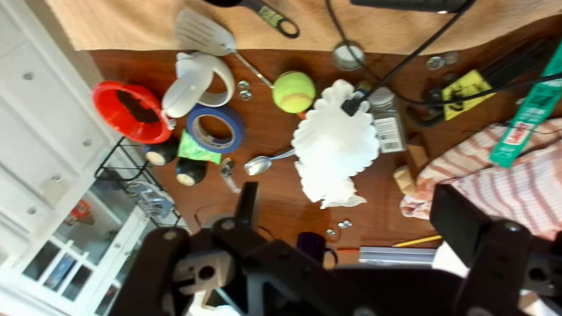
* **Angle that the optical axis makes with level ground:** 39°
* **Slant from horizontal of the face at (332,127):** 39°
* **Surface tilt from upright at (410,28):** 88°
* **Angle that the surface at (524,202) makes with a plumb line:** 57°
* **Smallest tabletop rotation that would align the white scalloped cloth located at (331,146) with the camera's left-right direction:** 85°
